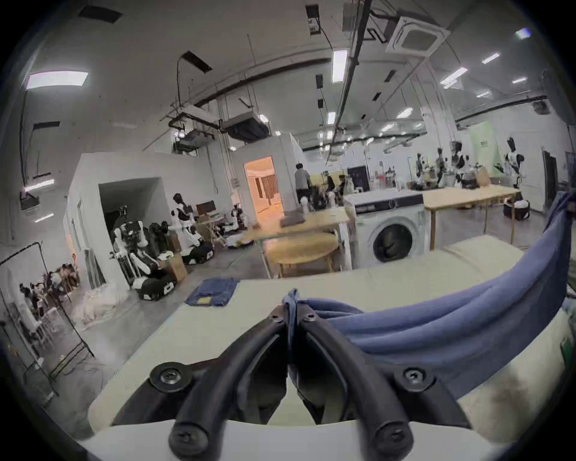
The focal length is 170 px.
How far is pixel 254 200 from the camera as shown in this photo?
21.917ft

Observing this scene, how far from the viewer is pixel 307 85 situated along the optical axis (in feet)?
17.439

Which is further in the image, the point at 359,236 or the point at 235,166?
the point at 235,166

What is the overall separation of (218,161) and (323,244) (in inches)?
212.14

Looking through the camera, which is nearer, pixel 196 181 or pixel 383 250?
pixel 383 250

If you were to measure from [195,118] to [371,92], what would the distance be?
316.50 inches

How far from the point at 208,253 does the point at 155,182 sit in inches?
111.04

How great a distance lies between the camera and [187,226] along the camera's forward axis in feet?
10.539

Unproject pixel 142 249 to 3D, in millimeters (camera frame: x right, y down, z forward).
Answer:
(-2409, 304, 2138)

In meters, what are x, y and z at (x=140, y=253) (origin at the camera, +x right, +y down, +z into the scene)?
(-2.335, 0.352, 2.018)

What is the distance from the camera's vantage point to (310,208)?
2.689 m

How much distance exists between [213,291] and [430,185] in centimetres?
638.4

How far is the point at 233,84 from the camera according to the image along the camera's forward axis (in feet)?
9.021

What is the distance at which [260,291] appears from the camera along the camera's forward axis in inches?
32.94

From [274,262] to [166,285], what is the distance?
6.173 feet

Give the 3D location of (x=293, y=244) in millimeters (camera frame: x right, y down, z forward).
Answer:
(61, 149, 1944)

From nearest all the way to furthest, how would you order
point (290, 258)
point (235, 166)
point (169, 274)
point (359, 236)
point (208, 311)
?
1. point (208, 311)
2. point (359, 236)
3. point (290, 258)
4. point (169, 274)
5. point (235, 166)

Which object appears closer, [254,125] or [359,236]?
[359,236]

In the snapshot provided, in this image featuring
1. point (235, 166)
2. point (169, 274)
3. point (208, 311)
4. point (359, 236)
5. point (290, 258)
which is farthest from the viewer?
point (235, 166)

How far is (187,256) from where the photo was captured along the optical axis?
313.2 cm

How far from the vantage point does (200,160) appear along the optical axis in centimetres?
531.4

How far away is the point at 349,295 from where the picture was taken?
0.657 meters

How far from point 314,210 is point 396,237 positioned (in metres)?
1.571
